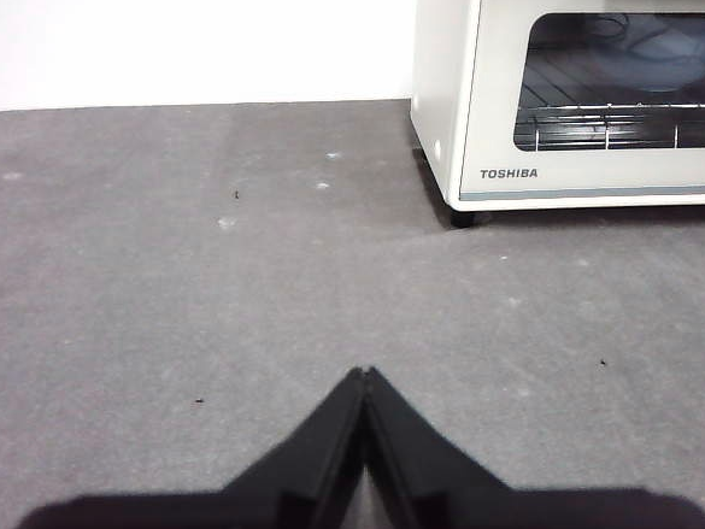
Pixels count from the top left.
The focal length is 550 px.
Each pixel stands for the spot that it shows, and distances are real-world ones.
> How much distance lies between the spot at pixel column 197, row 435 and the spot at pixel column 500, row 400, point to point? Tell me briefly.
Around 15.0 cm, point to point.
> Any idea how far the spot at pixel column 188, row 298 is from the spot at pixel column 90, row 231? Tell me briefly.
About 12.7 cm, straight-line.
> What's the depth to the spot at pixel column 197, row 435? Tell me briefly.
Roughly 25.9 cm from the viewpoint.
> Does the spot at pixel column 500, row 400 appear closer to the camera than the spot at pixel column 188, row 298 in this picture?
Yep.
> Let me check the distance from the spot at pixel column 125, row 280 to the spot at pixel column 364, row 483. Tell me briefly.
Estimated: 29.0 cm.
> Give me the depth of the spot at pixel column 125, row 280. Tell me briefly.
Looks like 36.6 cm.
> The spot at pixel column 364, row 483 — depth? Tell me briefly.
It's about 12.3 cm away.
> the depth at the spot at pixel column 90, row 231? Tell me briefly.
42.1 cm.
